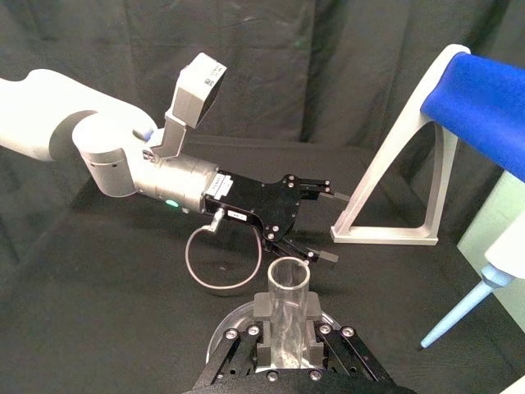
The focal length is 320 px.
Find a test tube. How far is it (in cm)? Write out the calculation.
Location: (289, 272)
Edge pixels: (271, 312), (305, 312)
Size in the image = 305 - 271 = 34 px
True size ≈ 1.4 cm
Depth = focal length · true size / size in the image = 320 · 1.4 / 34 = 13.2 cm
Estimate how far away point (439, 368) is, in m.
0.335
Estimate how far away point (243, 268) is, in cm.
41.9
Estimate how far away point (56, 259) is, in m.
0.400
